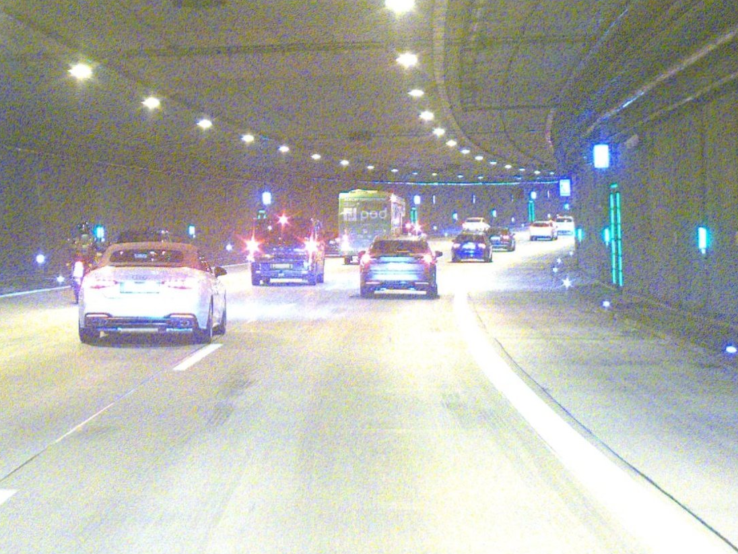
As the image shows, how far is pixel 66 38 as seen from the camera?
129 ft

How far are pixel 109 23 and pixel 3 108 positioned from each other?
20.2 meters

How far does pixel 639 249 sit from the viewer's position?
55.3m

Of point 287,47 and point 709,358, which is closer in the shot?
point 709,358

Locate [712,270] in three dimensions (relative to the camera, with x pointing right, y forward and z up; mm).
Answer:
(5715, 38500, 110)

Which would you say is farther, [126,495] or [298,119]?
[298,119]

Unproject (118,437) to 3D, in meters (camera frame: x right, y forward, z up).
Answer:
(-1.84, 16.96, -1.17)

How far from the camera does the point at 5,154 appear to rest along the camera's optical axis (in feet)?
198

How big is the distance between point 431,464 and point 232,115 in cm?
5292

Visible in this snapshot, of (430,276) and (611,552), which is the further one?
(430,276)

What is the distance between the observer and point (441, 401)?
67.7 ft

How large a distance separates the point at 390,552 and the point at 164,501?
2364 mm

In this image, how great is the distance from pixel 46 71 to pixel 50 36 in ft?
27.3

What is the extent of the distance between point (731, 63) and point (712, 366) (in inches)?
379

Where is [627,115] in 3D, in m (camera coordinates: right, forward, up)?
(5.88, 52.57, 3.64)

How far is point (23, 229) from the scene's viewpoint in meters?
62.2

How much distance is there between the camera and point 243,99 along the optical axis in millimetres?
61654

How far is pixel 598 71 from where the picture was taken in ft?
174

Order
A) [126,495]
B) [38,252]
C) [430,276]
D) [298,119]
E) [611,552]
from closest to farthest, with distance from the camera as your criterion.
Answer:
1. [611,552]
2. [126,495]
3. [430,276]
4. [38,252]
5. [298,119]

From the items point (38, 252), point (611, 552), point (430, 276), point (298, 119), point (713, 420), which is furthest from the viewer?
point (298, 119)

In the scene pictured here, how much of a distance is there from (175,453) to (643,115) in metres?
36.0

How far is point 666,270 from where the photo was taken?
46678 mm

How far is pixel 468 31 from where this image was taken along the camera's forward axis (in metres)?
42.5
